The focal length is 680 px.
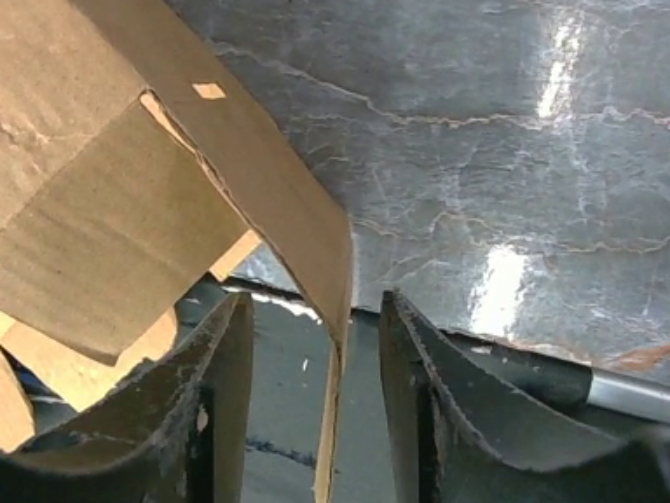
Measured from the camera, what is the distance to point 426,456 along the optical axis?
0.097 m

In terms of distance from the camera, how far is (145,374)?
10.0 centimetres

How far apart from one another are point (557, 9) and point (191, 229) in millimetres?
114

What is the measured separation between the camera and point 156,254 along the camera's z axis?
0.134 m

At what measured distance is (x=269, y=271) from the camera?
0.226 m

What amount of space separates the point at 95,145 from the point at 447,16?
109mm

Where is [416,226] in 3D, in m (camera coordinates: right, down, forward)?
(0.025, -0.008, 0.209)

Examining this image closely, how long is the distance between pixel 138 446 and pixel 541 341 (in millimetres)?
165

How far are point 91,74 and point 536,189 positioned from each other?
130mm

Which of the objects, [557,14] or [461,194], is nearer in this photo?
[557,14]

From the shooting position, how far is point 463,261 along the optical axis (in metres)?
0.210

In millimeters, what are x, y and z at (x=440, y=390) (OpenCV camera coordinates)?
(14, 19, 93)

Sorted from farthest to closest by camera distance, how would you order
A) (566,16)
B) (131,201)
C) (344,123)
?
1. (344,123)
2. (566,16)
3. (131,201)

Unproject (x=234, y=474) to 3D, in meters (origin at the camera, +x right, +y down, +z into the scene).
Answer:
(-0.019, 0.043, 0.132)

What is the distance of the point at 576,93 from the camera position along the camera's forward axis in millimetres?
185

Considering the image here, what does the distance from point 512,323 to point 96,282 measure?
0.132 m

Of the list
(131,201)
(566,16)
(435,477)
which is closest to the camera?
(435,477)

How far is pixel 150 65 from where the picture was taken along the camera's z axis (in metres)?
0.127

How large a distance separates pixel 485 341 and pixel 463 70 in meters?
0.085

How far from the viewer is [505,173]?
0.197 metres

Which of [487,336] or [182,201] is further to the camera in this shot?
[487,336]

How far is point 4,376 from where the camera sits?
25.7cm

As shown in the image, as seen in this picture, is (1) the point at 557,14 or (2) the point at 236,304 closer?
(2) the point at 236,304
